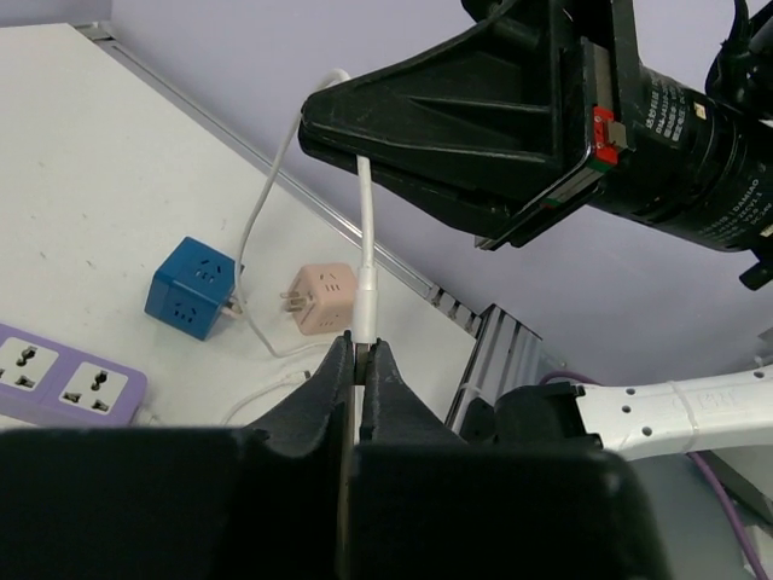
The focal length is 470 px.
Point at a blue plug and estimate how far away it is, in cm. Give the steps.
Pixel: (191, 286)
Edge pixels: (173, 325), (211, 248)
Apparent span = sqrt((211 - 173)^2 + (325 - 248)^2) = 86 px
Real span ≈ 7.7 cm
Depth = focal length * real span / apparent span = 470 * 7.7 / 86 = 42.1 cm
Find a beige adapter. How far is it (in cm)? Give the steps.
Pixel: (320, 295)
Edge pixels: (318, 265), (321, 333)
Apparent span = sqrt((321 - 318)^2 + (333 - 265)^2) = 68 px
Real span ≈ 7.2 cm
Depth = focal length * real span / apparent span = 470 * 7.2 / 68 = 49.8 cm
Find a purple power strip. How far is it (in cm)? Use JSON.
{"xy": [54, 386], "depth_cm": 32.5}
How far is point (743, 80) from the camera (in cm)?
18.0
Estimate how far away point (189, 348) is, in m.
0.427
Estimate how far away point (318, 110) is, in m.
0.141
